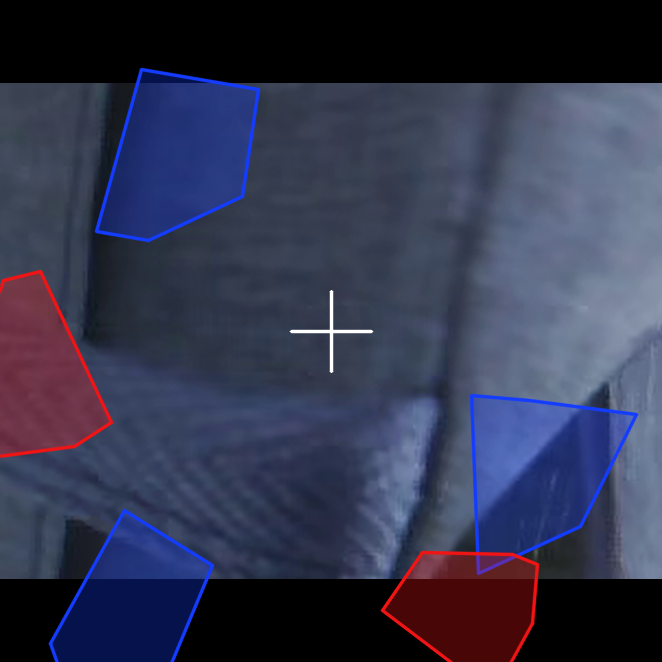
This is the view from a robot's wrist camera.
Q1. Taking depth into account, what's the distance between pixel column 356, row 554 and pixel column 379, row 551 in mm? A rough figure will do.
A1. ~2mm

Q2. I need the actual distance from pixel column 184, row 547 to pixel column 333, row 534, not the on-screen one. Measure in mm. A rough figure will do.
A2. ~15mm

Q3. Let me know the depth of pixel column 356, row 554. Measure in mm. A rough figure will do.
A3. ~98mm

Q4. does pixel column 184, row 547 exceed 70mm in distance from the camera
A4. Yes

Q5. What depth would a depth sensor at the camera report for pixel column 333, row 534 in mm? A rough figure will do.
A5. ~99mm

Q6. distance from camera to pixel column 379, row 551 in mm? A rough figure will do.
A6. ~98mm

